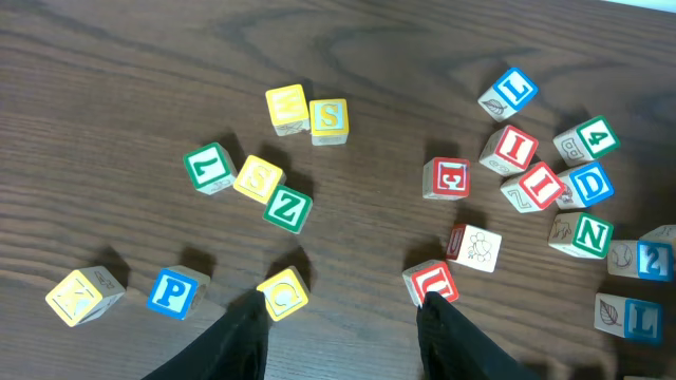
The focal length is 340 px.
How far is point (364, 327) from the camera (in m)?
0.284
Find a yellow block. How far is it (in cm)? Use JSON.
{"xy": [282, 288], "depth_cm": 25.6}
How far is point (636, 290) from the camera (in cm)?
29.9
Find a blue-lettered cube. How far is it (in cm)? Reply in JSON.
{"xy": [503, 100], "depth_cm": 28.8}
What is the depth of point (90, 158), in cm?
29.3
